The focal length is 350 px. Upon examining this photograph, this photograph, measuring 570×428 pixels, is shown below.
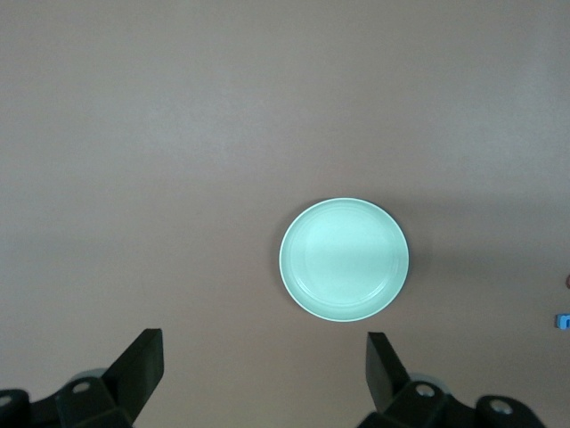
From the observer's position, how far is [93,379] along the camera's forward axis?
0.365ft

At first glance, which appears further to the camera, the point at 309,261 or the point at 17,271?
the point at 17,271

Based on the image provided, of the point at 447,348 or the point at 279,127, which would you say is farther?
the point at 447,348

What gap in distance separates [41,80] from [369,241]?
1.907ft

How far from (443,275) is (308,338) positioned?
246mm

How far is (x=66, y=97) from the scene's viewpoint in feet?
1.795

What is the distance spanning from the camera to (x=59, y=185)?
1.876 ft

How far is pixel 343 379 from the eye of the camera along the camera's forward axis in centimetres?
59.8

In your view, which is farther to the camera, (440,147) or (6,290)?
(6,290)

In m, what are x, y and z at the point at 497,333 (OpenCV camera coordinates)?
(0.348, 0.193, 0.568)

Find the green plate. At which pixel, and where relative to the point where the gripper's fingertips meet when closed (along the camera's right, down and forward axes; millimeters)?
(345, 259), offset (103, 4, 394)

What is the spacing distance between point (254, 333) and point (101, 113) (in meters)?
0.440

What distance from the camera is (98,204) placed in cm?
57.4

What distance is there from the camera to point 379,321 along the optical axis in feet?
1.893

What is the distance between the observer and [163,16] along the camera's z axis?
519mm

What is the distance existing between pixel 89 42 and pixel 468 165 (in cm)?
61.7

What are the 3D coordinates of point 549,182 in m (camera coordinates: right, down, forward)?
(0.400, -0.054, 0.524)

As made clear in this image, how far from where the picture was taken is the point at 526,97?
507mm
